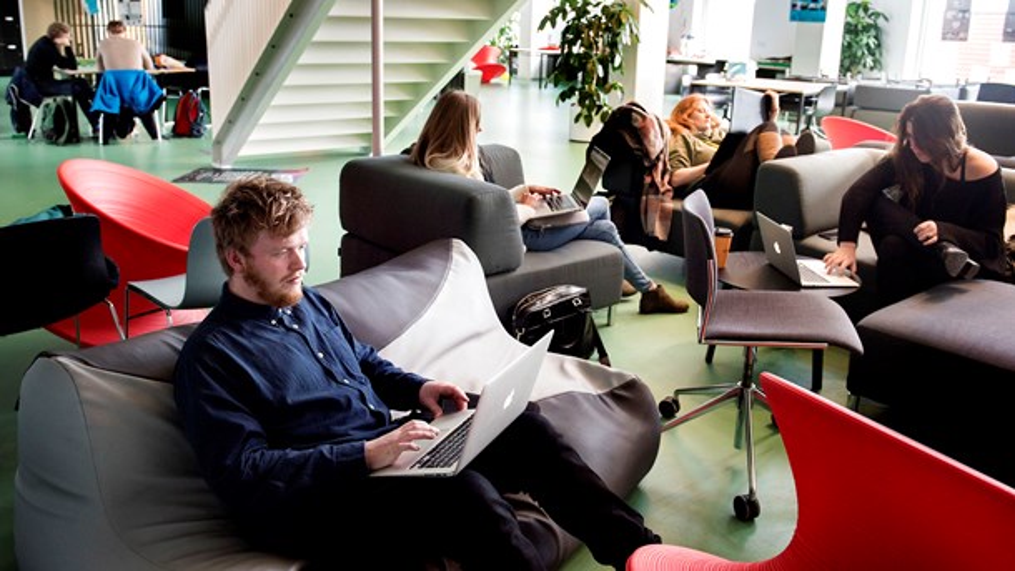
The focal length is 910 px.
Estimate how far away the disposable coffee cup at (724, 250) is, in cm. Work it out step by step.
Edge pixels: (724, 227), (722, 269)
True span ≈ 19.7 cm
Span in pixels = √((724 - 722)² + (269 - 227)²) = 42 px
Distance from the camera = focal length × true span / span in pixels = 910 × 19.7 / 42 = 426.8 cm
